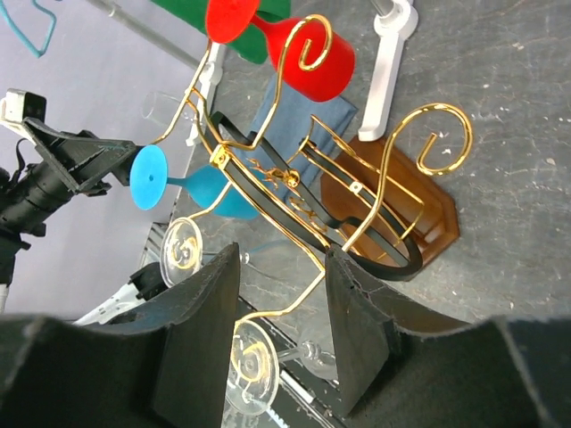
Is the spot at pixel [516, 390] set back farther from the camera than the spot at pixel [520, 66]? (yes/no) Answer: No
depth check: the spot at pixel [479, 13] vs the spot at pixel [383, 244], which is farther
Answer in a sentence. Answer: In this photo, of the spot at pixel [479, 13] and the spot at pixel [383, 244], the more distant one is the spot at pixel [479, 13].
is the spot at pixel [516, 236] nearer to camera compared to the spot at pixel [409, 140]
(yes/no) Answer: Yes
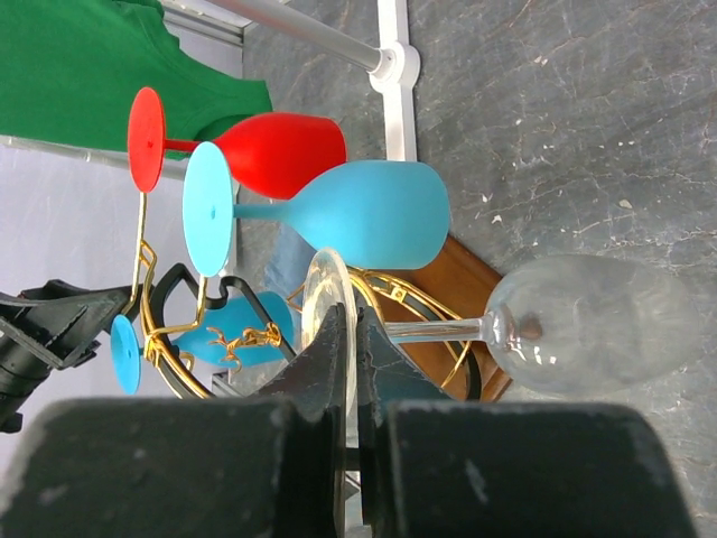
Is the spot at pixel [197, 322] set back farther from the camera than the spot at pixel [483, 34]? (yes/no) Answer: No
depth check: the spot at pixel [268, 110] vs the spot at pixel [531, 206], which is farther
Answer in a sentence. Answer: In this photo, of the spot at pixel [268, 110] and the spot at pixel [531, 206], the more distant one is the spot at pixel [268, 110].
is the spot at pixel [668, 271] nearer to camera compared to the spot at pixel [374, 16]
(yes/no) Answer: Yes
